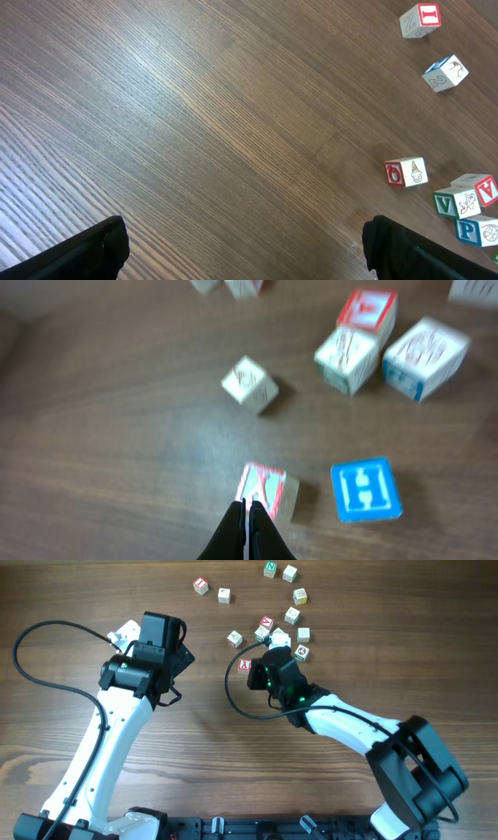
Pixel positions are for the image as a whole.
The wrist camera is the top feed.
Q: My fingers vs the cone drawing near [415, 169]: how far apart, left to right?
A: Right by 0.190 meters
Q: How much reach is still needed along the approach axis to get level with the cone drawing near [415, 169]?
A: 0.173 meters
